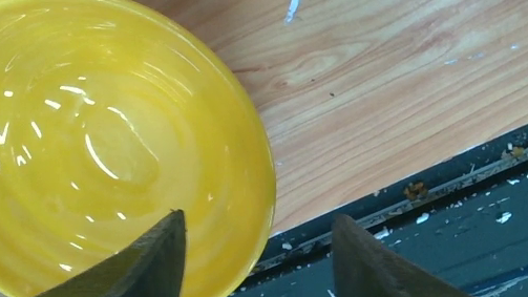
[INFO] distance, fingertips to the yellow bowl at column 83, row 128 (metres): 0.10
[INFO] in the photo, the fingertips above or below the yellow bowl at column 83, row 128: below
